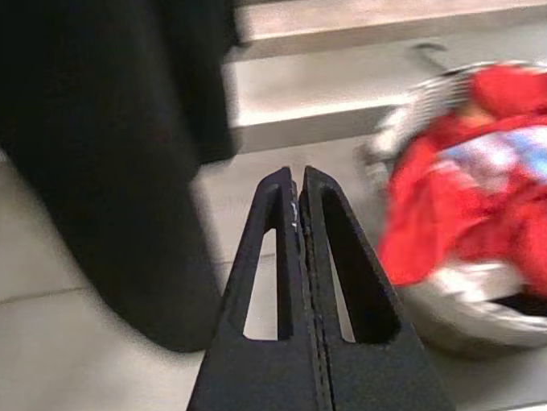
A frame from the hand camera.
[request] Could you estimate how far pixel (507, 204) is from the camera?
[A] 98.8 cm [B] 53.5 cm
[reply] B
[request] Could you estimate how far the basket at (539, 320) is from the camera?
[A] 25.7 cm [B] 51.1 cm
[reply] B
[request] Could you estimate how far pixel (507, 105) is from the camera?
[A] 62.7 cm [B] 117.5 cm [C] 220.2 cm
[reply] A
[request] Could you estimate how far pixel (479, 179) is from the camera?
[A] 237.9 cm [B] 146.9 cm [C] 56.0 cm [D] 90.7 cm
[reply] C
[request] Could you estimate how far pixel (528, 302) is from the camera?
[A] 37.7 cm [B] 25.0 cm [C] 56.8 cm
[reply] C
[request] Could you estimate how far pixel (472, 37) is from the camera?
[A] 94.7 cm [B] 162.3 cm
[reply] A
